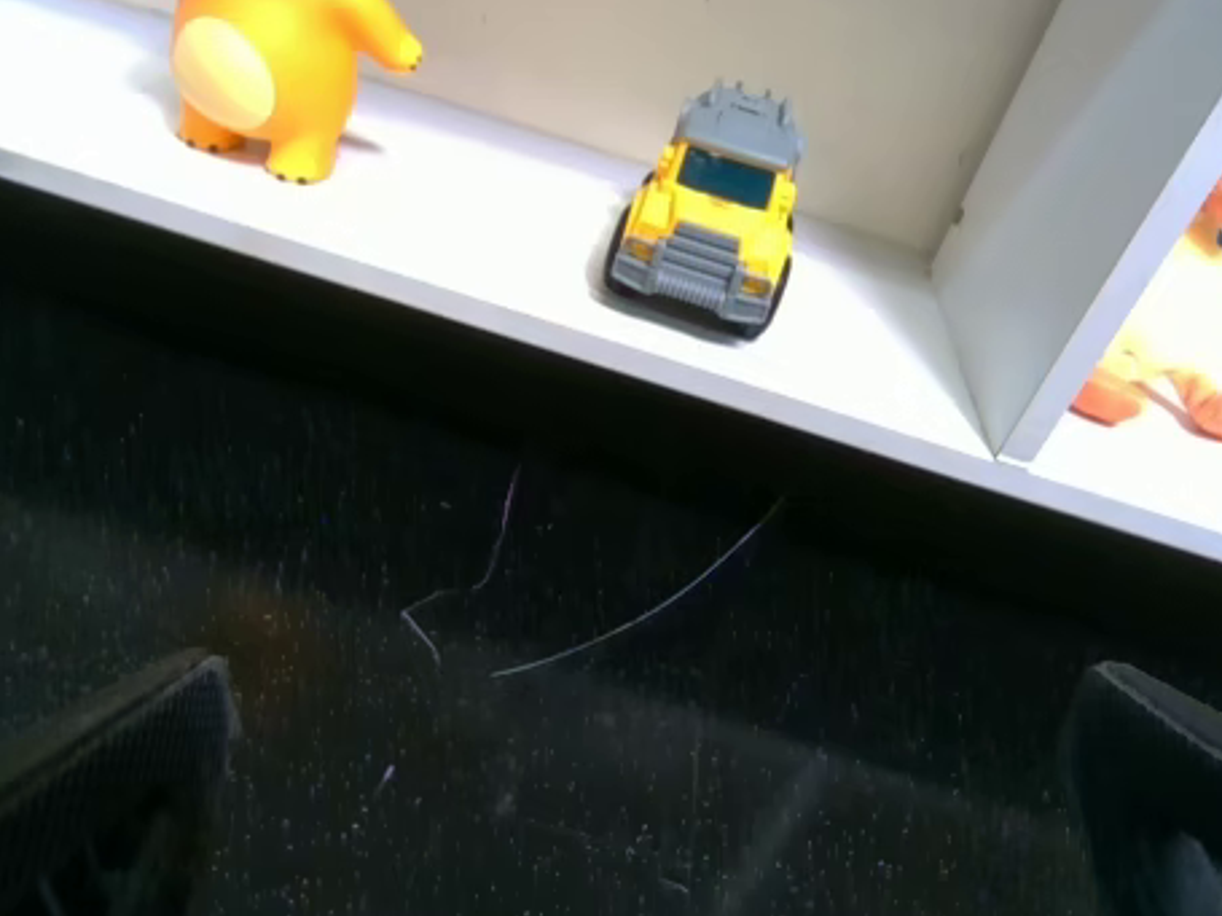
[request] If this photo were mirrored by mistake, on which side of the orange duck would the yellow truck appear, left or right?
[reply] right
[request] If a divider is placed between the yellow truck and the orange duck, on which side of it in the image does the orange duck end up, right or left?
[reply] right
